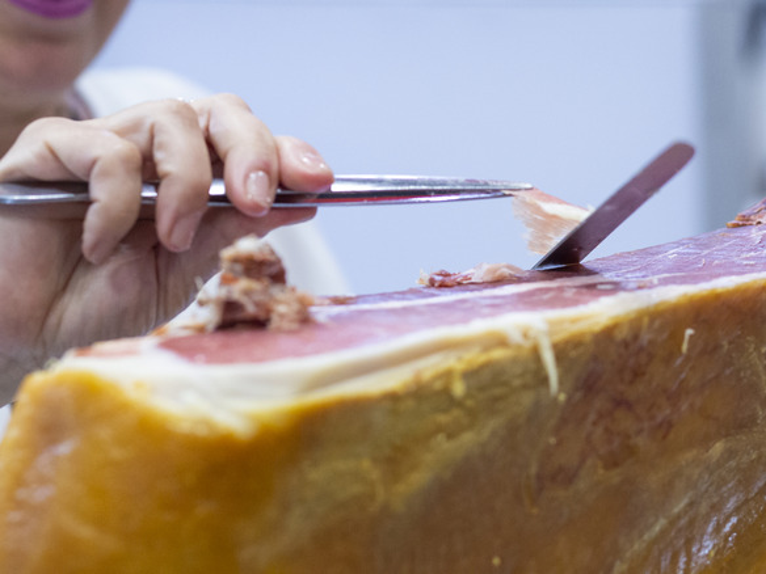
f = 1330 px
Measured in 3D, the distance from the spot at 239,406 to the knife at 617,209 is 239 millimeters.
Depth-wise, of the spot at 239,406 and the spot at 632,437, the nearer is the spot at 239,406.
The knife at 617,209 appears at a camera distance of 682 millimeters.
